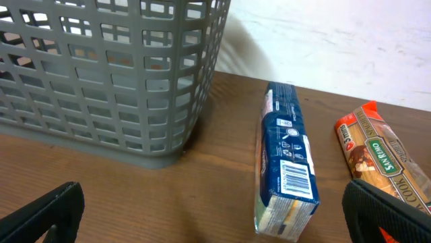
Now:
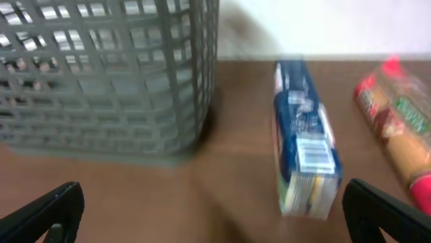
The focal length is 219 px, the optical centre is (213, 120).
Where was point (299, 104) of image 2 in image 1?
[286, 127]
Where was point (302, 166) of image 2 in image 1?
[282, 187]
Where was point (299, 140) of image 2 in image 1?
[283, 161]
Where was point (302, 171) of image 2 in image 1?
[282, 191]
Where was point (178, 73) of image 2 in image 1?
[180, 79]
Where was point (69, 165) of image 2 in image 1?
[43, 150]
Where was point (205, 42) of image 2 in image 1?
[208, 52]
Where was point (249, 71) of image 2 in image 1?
[241, 86]
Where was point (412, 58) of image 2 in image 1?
[388, 102]
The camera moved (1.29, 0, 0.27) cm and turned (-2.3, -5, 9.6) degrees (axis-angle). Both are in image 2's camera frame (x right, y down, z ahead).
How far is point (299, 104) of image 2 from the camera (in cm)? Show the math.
Same point in image 1: (286, 127)
Lens distortion: small
Without the rotation = (286, 127) rotated by (2.3, 5, -9.6) degrees = (307, 104)
Shift in x = 307 - 299 = 8 px, too small to triangulate
Estimated depth: about 28.7 cm
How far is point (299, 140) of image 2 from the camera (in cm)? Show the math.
Same point in image 1: (283, 161)
Lens distortion: small
Without the rotation = (283, 161) rotated by (2.3, 5, -9.6) degrees = (310, 139)
Shift in x = 310 - 299 = 11 px
Pixels from centre = 310 - 213 = 97 px
Depth = (focal length * move right - pixels from centre * move ahead) / shift = (219 * 1.29 - 97 * 0.27) / 11 = (282.51 - 26.19) / 11 = 256.32 / 11 = 23.3 cm
